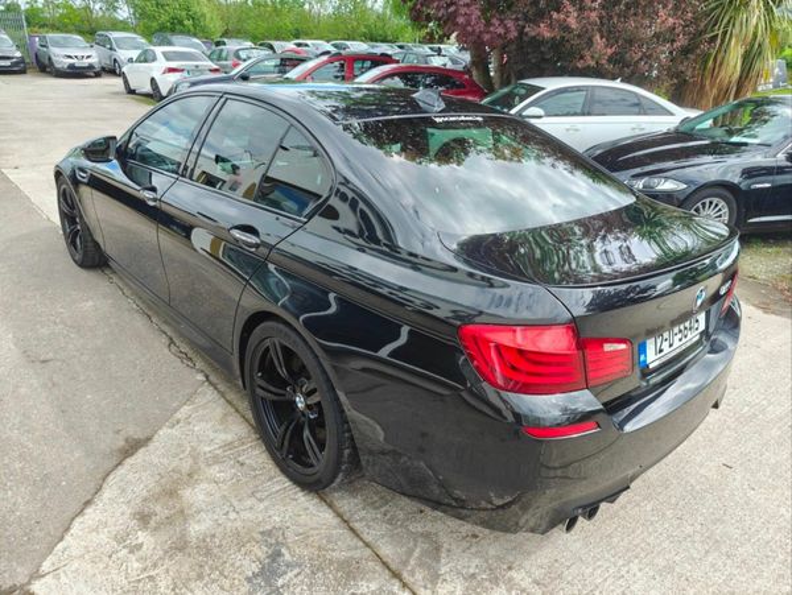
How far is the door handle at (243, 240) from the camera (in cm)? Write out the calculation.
Edges: (229, 229), (260, 246)
Real size: about 13.4 cm
Size in the image = sqrt((260 - 229)^2 + (246 - 229)^2) = 35 px
Focal length: about 550 px
Distance = focal length * real size / size in the image = 550 * 13.4 / 35 = 210.6 cm
